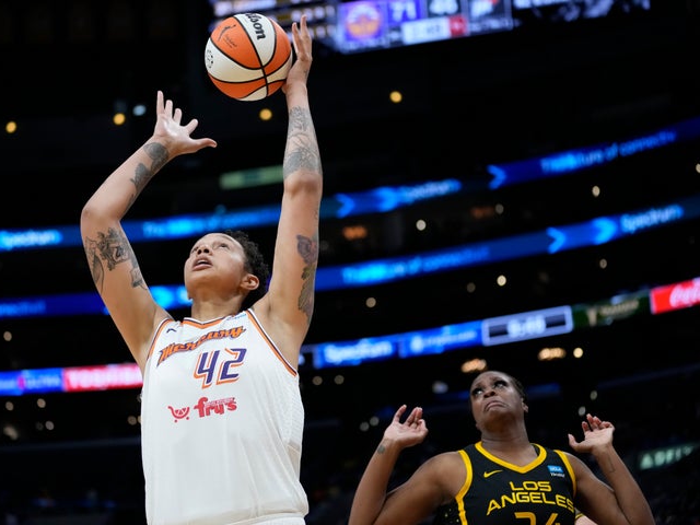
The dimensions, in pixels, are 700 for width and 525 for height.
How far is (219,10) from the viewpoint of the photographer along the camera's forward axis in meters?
22.8

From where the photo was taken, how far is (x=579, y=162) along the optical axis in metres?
23.1

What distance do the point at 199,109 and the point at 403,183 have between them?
17.7 ft

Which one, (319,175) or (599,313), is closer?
(319,175)

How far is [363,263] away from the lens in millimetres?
24955

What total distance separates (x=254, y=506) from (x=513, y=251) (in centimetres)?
2100

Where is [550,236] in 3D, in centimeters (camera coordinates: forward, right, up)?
(2334, 478, 61)

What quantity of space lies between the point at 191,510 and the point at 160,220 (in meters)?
23.1

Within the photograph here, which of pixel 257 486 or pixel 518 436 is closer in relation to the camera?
pixel 257 486

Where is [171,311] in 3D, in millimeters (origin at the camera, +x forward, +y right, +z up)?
(25381, -4639, -1263)

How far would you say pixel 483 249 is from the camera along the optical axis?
78.4 ft

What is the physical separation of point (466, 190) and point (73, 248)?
419 inches

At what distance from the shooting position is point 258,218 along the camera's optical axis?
2546cm

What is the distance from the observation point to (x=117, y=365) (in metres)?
25.0

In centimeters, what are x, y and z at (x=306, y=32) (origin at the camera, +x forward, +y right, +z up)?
(400, -18, 94)

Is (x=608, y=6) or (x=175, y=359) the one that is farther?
(x=608, y=6)

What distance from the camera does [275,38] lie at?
4311mm

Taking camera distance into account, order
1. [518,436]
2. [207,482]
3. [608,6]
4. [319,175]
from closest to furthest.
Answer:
[207,482], [319,175], [518,436], [608,6]

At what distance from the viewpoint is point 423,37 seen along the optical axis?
72.1 feet

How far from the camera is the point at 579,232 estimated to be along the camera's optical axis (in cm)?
2294

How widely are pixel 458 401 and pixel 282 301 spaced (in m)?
22.1

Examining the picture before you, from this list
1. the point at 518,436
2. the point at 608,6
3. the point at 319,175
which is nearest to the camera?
the point at 319,175

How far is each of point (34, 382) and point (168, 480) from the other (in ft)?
75.8
